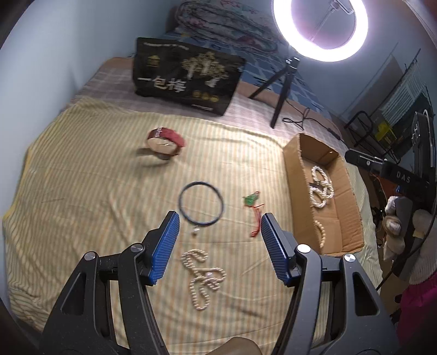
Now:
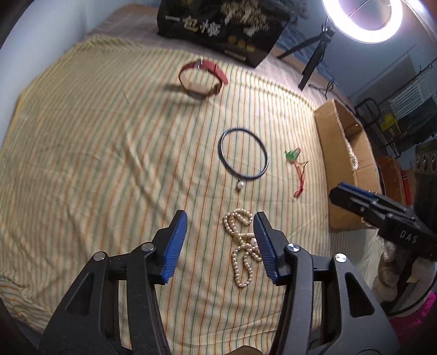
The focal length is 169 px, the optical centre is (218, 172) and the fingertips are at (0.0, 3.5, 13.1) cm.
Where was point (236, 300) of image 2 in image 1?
[196, 320]
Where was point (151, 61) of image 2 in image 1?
[128, 126]
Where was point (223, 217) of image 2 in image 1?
[181, 255]
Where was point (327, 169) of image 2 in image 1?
[293, 205]
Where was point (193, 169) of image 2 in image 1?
[157, 220]
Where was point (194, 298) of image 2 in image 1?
[160, 314]
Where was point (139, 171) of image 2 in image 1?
[119, 221]
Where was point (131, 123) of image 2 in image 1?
[112, 185]
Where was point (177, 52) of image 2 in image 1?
[149, 114]
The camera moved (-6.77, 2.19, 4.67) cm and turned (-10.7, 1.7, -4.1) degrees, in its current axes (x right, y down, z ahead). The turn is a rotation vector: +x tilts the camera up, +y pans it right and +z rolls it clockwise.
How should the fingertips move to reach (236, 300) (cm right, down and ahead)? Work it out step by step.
In image 1: (196, 320)
Lens distortion: too large to triangulate
Depth ≈ 14.4 cm
Right of the camera ≈ 2.0 cm
Down from the camera ≈ 14.0 cm
Offset = (right, down, depth) - fingertips = (2.0, 14.0, 14.4) - (0.0, 3.5, 13.1) = (2.0, 10.5, 1.3) cm
If I closed now, would that point be between the fingertips? no
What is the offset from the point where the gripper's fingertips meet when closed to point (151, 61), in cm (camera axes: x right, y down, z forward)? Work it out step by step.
In image 1: (128, 126)
Lens distortion: significant, but it mostly cancels in the depth
Corrected for the turn = (128, 126) rotated by (10.7, -1.7, 4.1) degrees = (119, 81)
Parallax in x = 119 - 151 = -32 px
Pixels from centre = 119 - 218 = -99 px
Depth = (focal length × move right - pixels from centre × move ahead) / parallax = (169 × (-6.77) - (-99) × 4.67) / (-32) = (-1144.13 - (-462.33)) / (-32) = -681.8 / (-32) = 21.3 cm
Right of the camera ≈ -10.8 cm
Down from the camera ≈ -17.8 cm
Offset = (right, down, depth) - fingertips = (-10.8, -17.8, 21.3) - (0.0, 3.5, 13.1) = (-10.8, -21.3, 8.2) cm
If I closed now, would that point be between the fingertips? no
